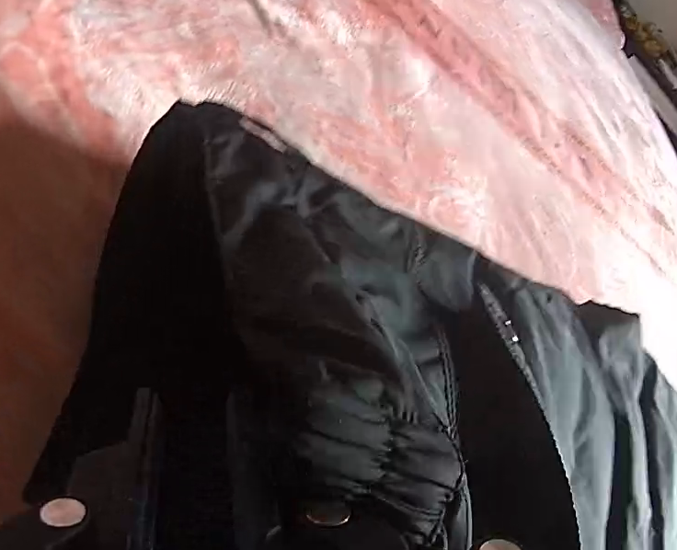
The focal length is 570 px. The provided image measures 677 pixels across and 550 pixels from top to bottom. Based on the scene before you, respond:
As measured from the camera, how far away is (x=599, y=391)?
0.986ft

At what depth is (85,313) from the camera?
0.599ft

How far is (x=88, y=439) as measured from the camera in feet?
0.43

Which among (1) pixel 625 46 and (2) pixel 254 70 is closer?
(2) pixel 254 70

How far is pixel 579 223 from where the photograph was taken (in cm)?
50.1

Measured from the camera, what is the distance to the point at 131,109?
0.23 meters

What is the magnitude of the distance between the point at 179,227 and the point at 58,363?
0.06m

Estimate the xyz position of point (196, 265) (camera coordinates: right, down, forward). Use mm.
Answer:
(-42, -3, 165)

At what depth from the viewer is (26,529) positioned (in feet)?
0.21

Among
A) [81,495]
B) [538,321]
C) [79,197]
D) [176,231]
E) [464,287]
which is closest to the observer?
[81,495]

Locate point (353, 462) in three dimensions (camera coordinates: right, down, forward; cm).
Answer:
(0.4, 3.9, 11.5)

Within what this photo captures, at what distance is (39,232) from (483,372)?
0.610ft

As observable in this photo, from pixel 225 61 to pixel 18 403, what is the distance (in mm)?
214

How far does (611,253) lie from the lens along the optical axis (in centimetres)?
52.6

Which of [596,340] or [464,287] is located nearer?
[464,287]

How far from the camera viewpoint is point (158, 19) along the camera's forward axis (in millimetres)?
273

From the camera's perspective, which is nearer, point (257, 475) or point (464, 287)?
point (257, 475)

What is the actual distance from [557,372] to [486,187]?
175mm

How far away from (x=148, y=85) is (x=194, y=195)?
0.345 feet

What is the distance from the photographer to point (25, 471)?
147 mm

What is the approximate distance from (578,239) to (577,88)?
0.38m

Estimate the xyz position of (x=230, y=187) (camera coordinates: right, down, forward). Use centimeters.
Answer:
(-3.5, -2.9, 18.2)

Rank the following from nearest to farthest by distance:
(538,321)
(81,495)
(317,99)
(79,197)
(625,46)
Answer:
(81,495), (79,197), (538,321), (317,99), (625,46)
